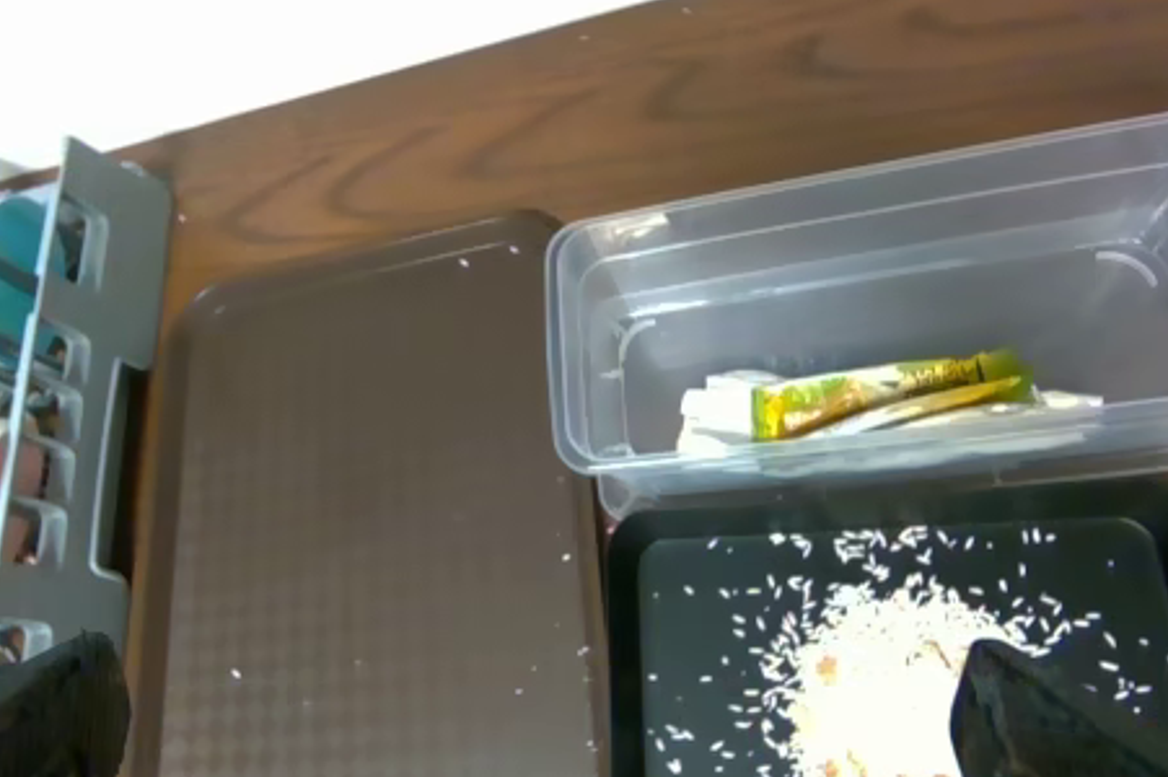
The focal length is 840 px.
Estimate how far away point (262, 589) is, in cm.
52.6
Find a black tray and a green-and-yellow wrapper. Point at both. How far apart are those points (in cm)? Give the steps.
Black tray: at (1138, 524), depth: about 39.4 cm
Green-and-yellow wrapper: at (804, 405), depth: about 42.6 cm
Gap in the image plane: about 15.9 cm
Depth gap = 42.6 - 39.4 = 3.2 cm
Distance = sqrt(gap in the image plane^2 + depth gap^2) = sqrt(15.9^2 + 3.2^2) = 16.2 cm
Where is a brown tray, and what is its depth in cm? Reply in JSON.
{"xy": [371, 713], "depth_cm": 47.8}
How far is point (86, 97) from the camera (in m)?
0.649
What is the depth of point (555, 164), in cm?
56.8
